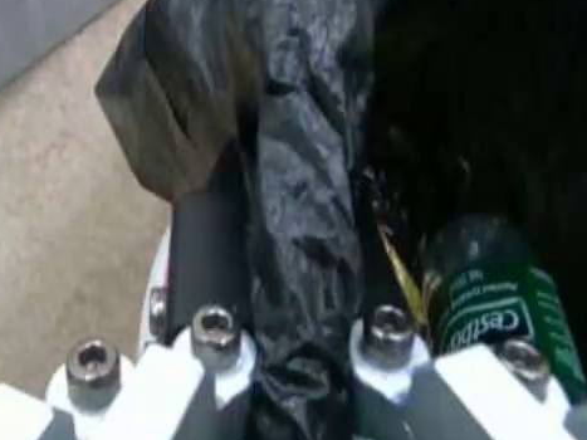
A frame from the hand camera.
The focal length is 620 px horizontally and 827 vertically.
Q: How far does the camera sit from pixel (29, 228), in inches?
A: 20.2 inches or so.
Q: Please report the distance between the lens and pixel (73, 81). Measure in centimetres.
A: Its depth is about 60.0 centimetres.
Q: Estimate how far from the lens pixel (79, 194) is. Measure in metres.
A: Approximately 0.540 metres.
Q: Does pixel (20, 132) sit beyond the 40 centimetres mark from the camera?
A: Yes.
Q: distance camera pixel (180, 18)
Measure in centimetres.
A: 13.7 centimetres or so.
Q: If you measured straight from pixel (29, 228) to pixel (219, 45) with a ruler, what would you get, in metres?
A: ~0.444 metres
